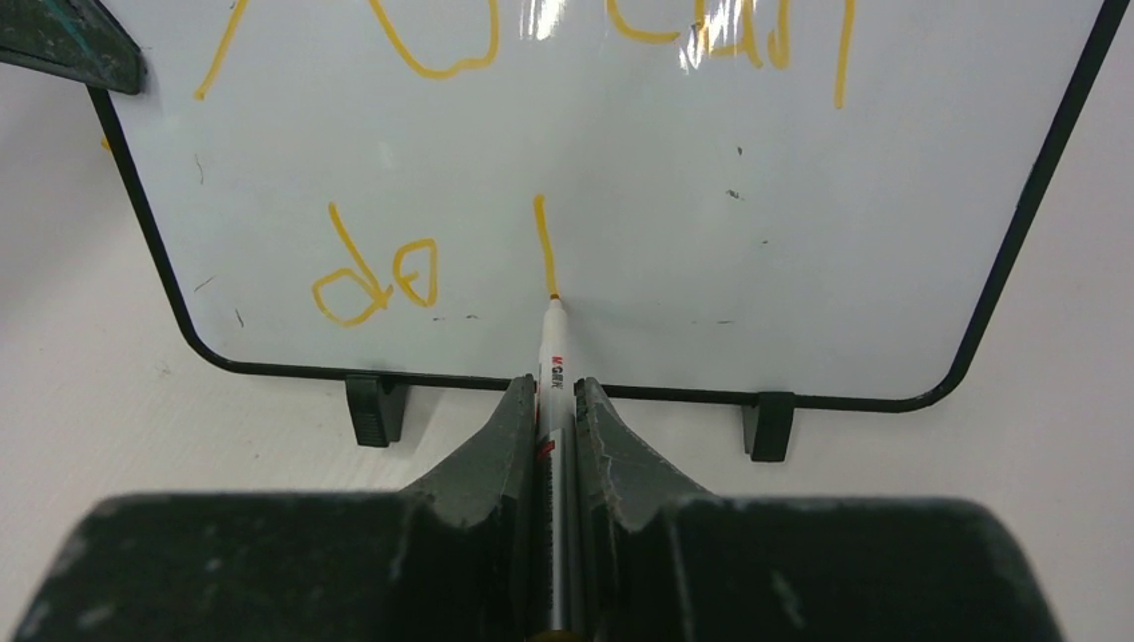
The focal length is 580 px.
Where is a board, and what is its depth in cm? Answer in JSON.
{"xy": [773, 154], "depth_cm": 18.1}
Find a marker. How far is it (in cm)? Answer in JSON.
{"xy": [564, 595], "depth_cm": 8.5}
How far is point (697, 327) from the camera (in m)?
0.213
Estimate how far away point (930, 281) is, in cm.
19.5
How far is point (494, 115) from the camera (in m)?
0.183
